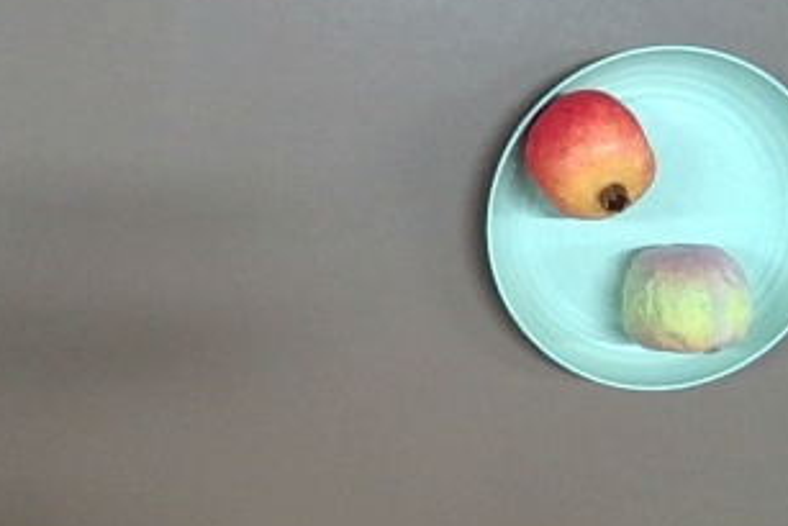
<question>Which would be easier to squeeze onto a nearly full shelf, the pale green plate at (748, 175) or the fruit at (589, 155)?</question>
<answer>the fruit</answer>
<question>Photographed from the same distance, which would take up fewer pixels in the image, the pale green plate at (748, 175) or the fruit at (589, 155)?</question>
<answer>the fruit</answer>
